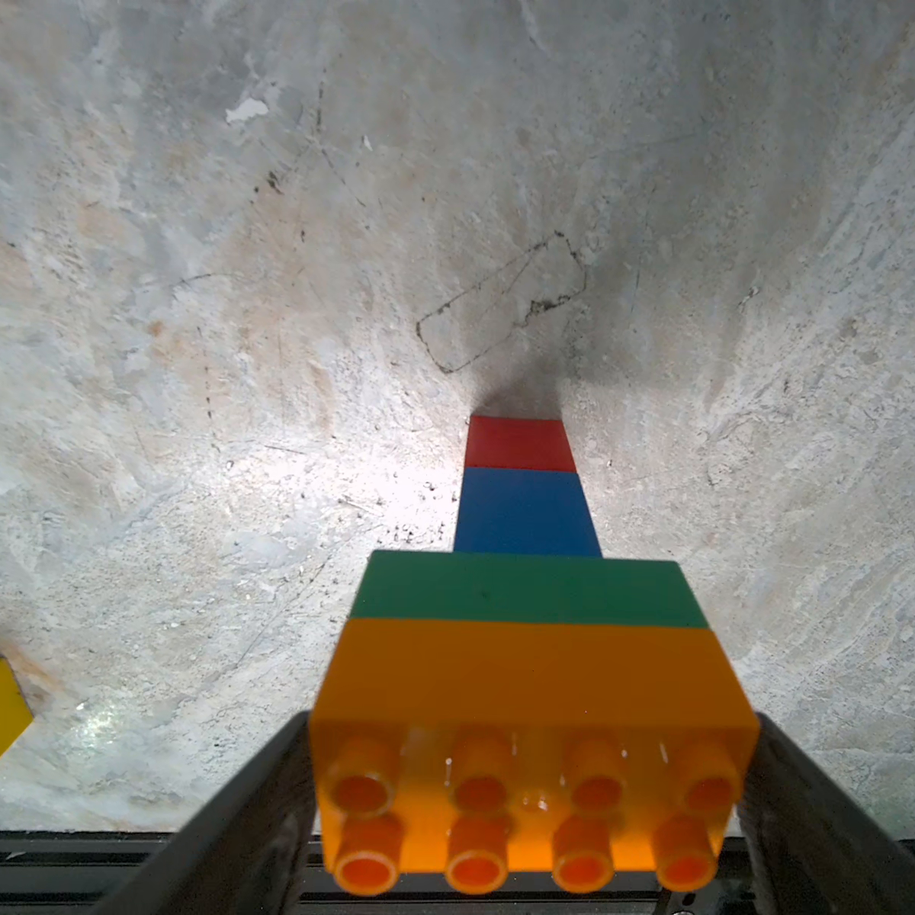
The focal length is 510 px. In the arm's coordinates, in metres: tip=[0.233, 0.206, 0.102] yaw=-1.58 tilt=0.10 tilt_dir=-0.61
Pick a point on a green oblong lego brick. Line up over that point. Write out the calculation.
Green oblong lego brick: at (415, 585)
Spot straight below the gripper: (526, 745)
Gap right in the image ≈ -0.019 m
Gap up in the image ≈ 0.027 m
Image right, in the arm's axes = (cos(yaw), sin(yaw)) = (cos(-1.58), sin(-1.58)) = (-0.009, -1.000)
Image up, in the arm's axes = (-sin(yaw), cos(yaw)) = (1.000, -0.009)
Move = gap right × image right + gap up × image up = -0.019 × (-0.009, -1.000) + 0.027 × (1.000, -0.009) = (0.027, 0.019) m
Goal = tip + move = (0.233, 0.206) + (0.027, 0.019) = (0.260, 0.225) m
Distance to move = √(0.027² + 0.019²) = 0.033 m
Lined up before the move (within 0.02 m)? 0.033 ≥ 0.02, so no
